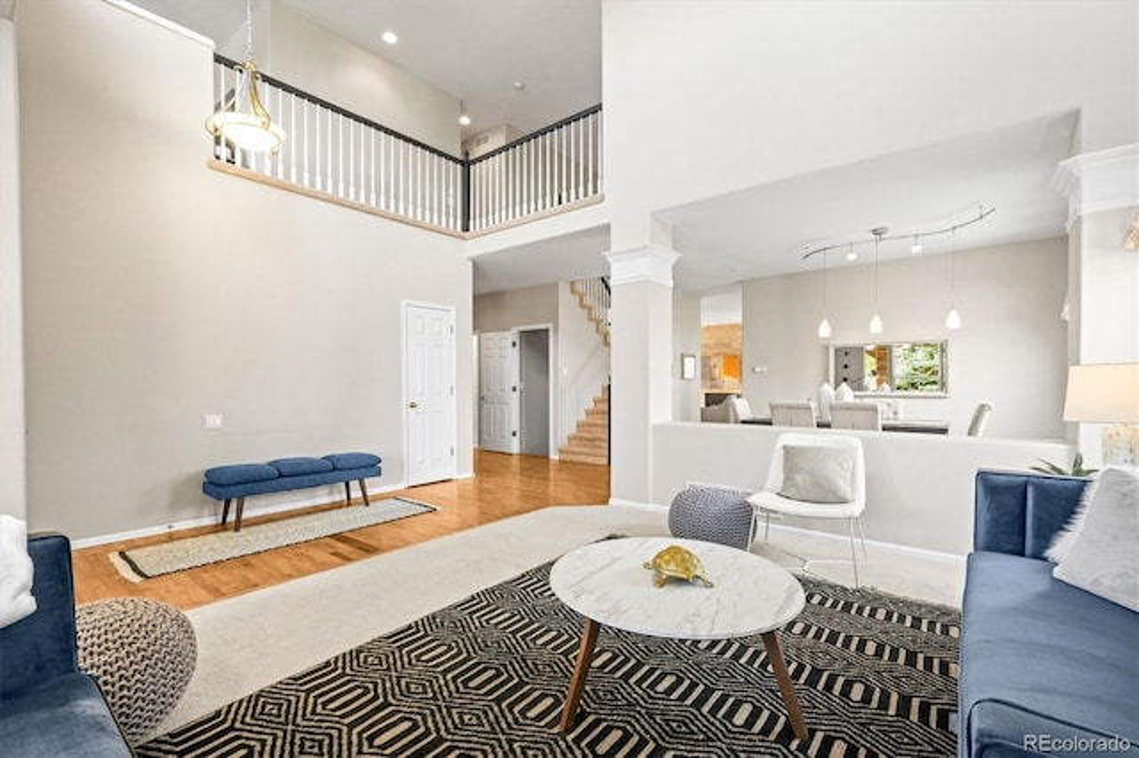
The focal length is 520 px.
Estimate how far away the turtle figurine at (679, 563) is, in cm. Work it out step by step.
Edge pixels: (645, 564), (713, 584)
Real span ≈ 26.4 cm
Span in the image = √((713 − 645)² + (584 − 564)²) = 71 px
Distance from the camera = focal length × real span ÷ span in the image = 520 × 26.4 ÷ 71 = 193.4 cm
